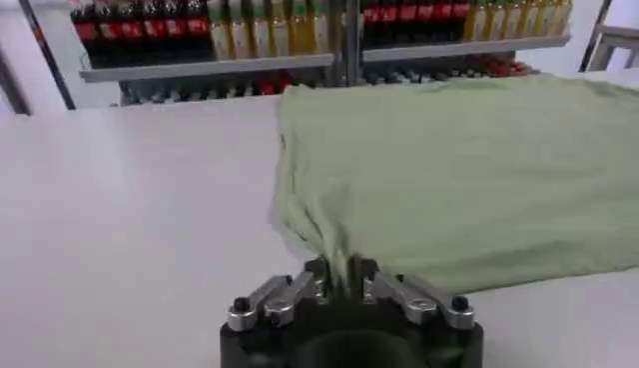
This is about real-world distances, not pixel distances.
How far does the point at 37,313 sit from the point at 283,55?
1064 millimetres

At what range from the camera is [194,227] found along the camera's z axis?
27.8 centimetres

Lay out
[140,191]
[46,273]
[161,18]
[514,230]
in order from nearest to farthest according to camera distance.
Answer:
[46,273] → [514,230] → [140,191] → [161,18]

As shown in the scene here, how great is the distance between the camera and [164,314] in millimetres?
206

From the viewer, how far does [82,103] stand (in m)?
1.624

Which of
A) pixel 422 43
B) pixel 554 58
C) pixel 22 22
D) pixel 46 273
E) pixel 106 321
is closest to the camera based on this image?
pixel 106 321

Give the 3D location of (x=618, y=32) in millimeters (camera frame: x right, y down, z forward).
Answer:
(1054, -550, 1162)

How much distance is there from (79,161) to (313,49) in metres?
0.936

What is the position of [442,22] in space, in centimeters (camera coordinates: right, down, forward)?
(44.6, -60.4, 119.3)

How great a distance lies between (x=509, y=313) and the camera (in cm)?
21.8

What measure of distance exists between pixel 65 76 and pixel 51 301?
184.7cm

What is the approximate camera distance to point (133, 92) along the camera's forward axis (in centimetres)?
121.0

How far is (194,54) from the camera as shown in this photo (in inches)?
43.18

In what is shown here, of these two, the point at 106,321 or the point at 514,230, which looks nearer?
the point at 106,321

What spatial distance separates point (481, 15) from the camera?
3.985 ft

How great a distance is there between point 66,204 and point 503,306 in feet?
1.235

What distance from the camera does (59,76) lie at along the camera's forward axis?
1.071m

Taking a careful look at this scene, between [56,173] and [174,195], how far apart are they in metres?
0.152

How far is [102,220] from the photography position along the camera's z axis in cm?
28.4

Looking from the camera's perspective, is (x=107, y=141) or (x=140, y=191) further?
(x=107, y=141)

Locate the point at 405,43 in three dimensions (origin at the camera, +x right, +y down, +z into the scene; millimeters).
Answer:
(312, -529, 1199)

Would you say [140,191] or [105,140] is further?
[105,140]

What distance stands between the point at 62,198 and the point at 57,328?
16.4 cm
